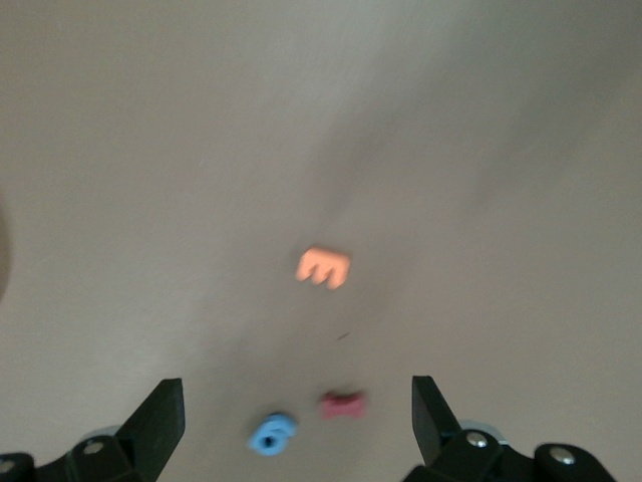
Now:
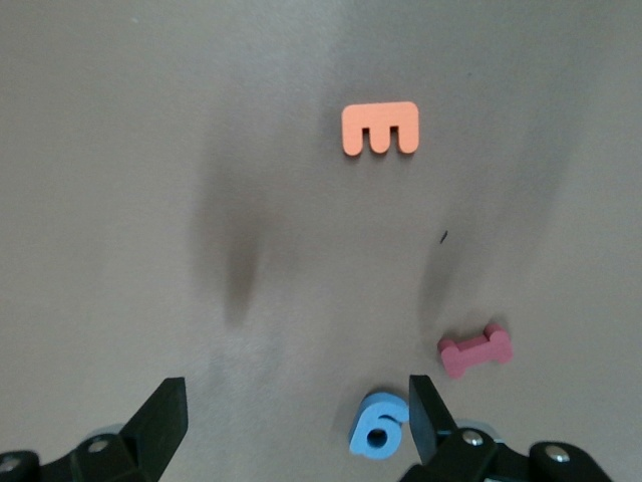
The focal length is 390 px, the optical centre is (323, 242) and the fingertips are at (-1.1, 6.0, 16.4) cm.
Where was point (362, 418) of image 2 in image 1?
[262, 428]
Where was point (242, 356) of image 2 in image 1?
[200, 371]
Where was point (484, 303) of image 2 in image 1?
[357, 380]
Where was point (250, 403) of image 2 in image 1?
[195, 401]
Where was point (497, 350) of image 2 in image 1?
[356, 410]
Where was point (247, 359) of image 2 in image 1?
[202, 374]
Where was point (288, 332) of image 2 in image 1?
[232, 366]
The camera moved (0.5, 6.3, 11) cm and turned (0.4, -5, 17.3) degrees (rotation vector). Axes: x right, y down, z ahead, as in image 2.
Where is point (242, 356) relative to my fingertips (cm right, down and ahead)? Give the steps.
Same point in image 1: (200, 371)
Lens distortion: small
Without the rotation = (200, 371) rotated by (-0.4, 5, -17.3) degrees = (279, 397)
Shift in y = 397 - 356 = 41 px
Pixels from centre = 397 - 242 = 155 px
Depth = (focal length * move down - pixels from centre * move ahead) / shift = (390 * 6.3 - 155 * 11) / 41 = (2457 - 1705) / 41 = 752 / 41 = 18.3 cm
Right of the camera = (x - centre x) * depth / focal length = (242 - 323) * 18.3 / 390 = -3.8 cm
Down from the camera = (y - centre y) * depth / focal length = (356 - 242) * 18.3 / 390 = 5.3 cm
Offset = (right, down, depth) - fingertips = (-3.8, 5.3, 18.3) - (-1.1, 6.0, 16.4) = (-2.7, -0.7, 1.9) cm
Between the fingers? no
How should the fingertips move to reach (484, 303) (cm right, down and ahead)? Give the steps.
Same point in image 1: (357, 380)
Lens distortion: small
Without the rotation = (357, 380) rotated by (-0.4, 5, -17.3) degrees = (432, 363)
Shift in y = 363 - 303 = 60 px
Pixels from centre = 363 - 242 = 121 px
Depth = (focal length * move down - pixels from centre * move ahead) / shift = (390 * 6.3 - 121 * 11) / 60 = (2457 - 1331) / 60 = 1126 / 60 = 18.8 cm
Right of the camera = (x - centre x) * depth / focal length = (484 - 323) * 18.8 / 390 = 7.8 cm
Down from the camera = (y - centre y) * depth / focal length = (303 - 242) * 18.8 / 390 = 2.9 cm
Offset = (right, down, depth) - fingertips = (7.8, 2.9, 18.8) - (-1.1, 6.0, 16.4) = (8.9, -3.1, 2.4) cm
Between the fingers? no
